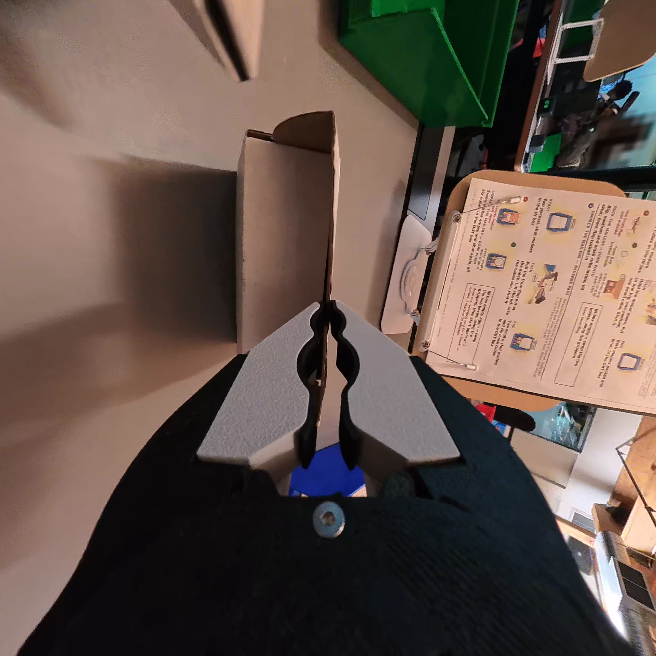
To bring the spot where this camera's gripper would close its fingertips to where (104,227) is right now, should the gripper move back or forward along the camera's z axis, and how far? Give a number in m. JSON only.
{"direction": "forward", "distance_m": 0.023}

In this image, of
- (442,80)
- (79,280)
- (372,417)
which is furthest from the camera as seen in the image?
(442,80)

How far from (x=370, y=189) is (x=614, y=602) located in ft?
19.87

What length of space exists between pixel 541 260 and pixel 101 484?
0.56 metres

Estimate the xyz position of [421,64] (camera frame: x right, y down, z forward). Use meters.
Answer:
(0.101, -0.284, 0.297)

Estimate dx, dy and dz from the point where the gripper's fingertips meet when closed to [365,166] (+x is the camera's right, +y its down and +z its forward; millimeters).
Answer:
(51, -204, 220)

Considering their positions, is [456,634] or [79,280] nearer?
[456,634]

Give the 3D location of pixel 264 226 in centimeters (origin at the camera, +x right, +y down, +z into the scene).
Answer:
(-3.6, -5.9, 15.8)

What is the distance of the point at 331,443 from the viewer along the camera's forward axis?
0.48m

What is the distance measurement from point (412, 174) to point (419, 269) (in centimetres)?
18.9

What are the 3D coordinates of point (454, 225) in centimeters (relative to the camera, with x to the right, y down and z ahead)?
(18.2, -14.8, 39.6)

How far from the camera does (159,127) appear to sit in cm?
18.5

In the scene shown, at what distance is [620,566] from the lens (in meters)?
3.77

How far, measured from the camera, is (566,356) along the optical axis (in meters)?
0.41

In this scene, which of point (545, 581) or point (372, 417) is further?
point (372, 417)

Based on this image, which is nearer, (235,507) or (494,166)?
(235,507)

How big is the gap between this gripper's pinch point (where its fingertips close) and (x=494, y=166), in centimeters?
239.4

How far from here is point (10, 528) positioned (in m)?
0.17

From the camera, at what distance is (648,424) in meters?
4.88

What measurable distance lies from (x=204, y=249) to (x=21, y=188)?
103 millimetres

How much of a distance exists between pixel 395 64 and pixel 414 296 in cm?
39.6

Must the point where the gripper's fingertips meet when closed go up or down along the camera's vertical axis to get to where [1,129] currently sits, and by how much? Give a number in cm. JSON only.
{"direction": "up", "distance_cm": 8.4}

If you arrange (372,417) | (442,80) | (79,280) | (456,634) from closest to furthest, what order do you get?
(456,634) < (372,417) < (79,280) < (442,80)

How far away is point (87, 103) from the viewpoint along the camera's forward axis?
157 mm

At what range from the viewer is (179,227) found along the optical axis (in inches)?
8.28

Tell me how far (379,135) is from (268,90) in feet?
0.64

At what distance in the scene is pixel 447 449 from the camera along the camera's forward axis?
0.215 ft
